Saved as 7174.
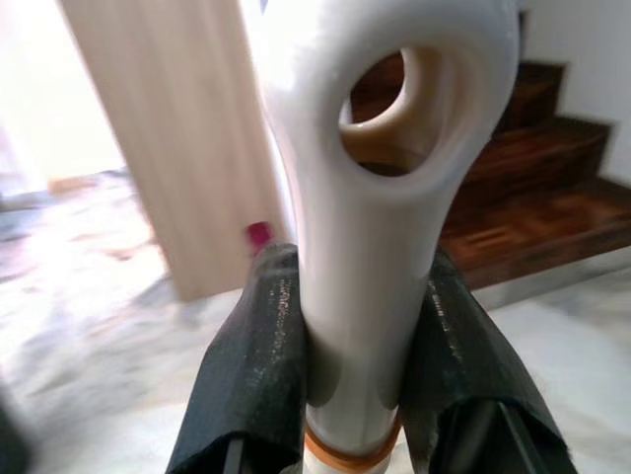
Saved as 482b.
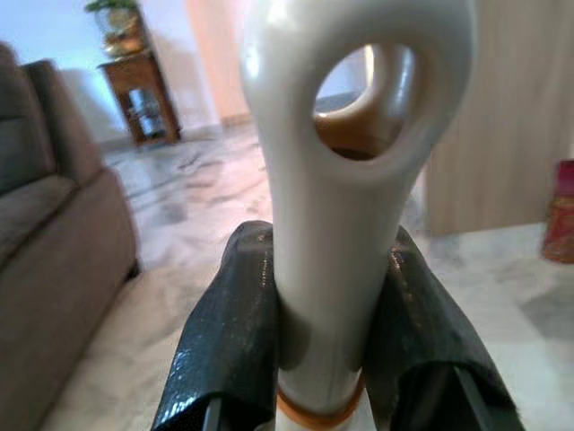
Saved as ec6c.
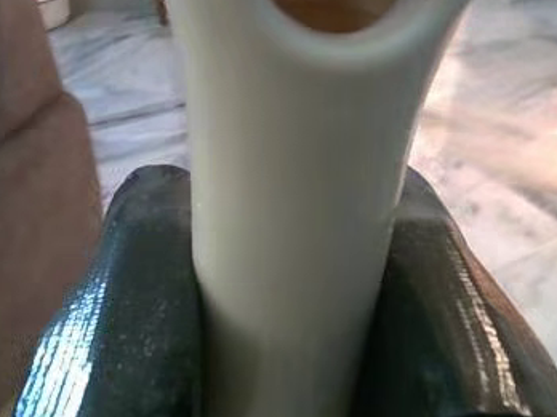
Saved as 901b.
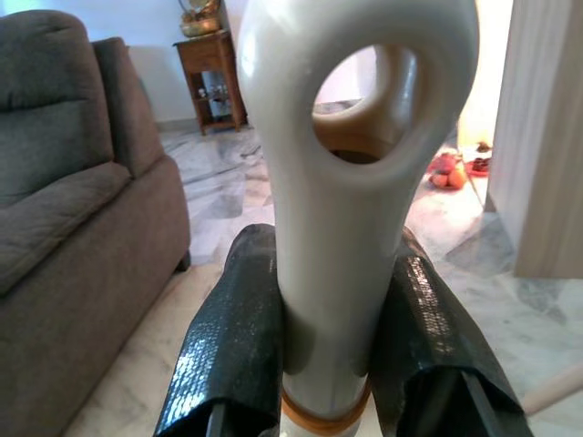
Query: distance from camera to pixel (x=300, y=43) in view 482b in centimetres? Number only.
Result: 6.4
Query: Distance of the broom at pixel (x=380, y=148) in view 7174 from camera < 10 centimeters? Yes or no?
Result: Yes.
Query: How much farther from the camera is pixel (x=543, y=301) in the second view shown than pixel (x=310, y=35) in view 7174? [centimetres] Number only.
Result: 94.8
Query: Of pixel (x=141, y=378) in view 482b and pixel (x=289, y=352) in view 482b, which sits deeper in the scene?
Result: pixel (x=141, y=378) in view 482b
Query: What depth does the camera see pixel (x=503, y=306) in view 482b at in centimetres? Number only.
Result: 102.0
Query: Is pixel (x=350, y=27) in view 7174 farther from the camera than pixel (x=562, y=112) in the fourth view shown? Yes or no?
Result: No.
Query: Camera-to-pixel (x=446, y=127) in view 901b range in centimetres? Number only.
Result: 7.7
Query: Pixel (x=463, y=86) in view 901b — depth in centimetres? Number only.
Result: 7.6
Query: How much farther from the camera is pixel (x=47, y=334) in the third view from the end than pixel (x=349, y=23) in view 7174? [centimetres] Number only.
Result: 87.0
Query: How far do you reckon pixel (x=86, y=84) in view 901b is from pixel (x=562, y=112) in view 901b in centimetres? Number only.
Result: 117.3
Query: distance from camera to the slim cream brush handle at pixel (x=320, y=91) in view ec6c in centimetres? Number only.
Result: 7.1
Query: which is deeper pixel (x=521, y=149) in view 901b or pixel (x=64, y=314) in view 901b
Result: pixel (x=521, y=149) in view 901b
